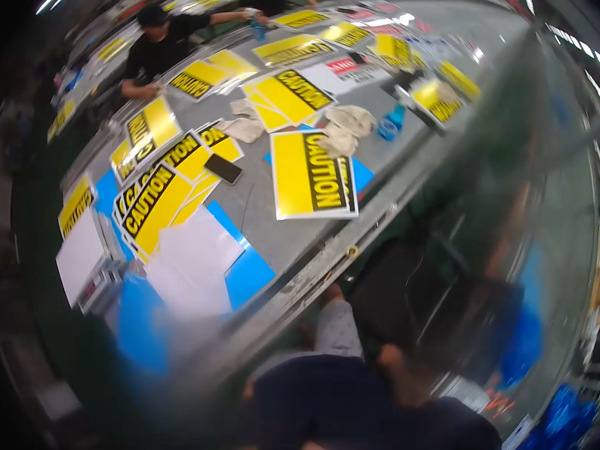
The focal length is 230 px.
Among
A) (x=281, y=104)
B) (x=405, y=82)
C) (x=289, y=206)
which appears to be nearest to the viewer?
(x=289, y=206)

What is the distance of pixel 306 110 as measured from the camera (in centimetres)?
88.5

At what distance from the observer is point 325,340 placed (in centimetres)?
67.4

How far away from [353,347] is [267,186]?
0.607m

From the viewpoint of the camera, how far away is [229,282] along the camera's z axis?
0.730 metres

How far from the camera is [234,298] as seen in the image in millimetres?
714

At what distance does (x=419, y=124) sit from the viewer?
35.67 inches

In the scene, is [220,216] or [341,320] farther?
[220,216]

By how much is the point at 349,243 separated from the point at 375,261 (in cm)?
39.3

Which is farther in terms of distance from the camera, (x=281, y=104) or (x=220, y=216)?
(x=281, y=104)

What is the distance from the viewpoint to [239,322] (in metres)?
0.674

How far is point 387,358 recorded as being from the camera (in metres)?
0.621

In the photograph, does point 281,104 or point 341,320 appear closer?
point 341,320

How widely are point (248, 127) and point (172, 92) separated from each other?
0.520m

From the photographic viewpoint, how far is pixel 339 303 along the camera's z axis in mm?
789

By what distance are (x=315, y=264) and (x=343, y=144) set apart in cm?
44.6

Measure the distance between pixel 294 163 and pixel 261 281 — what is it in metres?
0.430

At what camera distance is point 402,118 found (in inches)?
29.56

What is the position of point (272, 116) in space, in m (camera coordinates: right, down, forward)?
(-0.116, -0.444, 0.871)

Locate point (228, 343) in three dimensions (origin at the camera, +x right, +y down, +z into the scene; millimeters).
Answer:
(-230, 372, 638)

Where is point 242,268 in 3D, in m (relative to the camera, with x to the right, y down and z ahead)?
(-0.190, 0.144, 0.739)

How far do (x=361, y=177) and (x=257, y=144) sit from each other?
0.420 metres

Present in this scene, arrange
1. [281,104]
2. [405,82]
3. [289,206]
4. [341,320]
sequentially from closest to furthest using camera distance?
[341,320] < [289,206] < [281,104] < [405,82]
